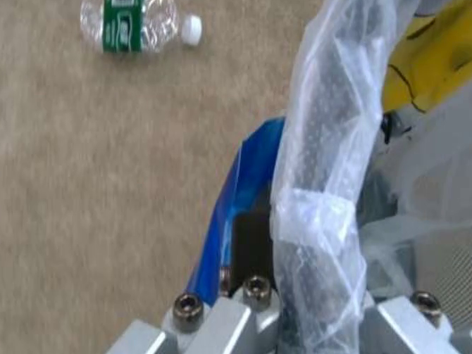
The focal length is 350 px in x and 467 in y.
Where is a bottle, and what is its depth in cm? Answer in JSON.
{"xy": [126, 15], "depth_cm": 46.0}
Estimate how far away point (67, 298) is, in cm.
37.8
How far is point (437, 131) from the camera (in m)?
0.199
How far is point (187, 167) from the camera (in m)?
0.450
